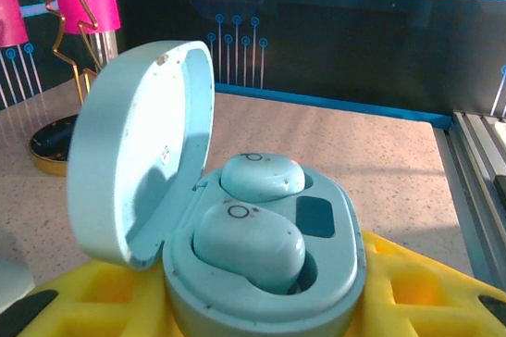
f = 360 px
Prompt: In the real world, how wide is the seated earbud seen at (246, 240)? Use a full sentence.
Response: Width-wise, the seated earbud seen at (246, 240) comes in at 0.5 inches.

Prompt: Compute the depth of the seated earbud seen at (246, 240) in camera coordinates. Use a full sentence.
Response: The estimated depth of the seated earbud seen at (246, 240) from the camera is 2.4 inches.

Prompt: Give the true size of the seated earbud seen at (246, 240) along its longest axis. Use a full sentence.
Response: Measured end to end, the seated earbud seen at (246, 240) is approximately 0.8 inches.

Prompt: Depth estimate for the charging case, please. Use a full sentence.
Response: The charging case sits 3.0 inches from the camera.

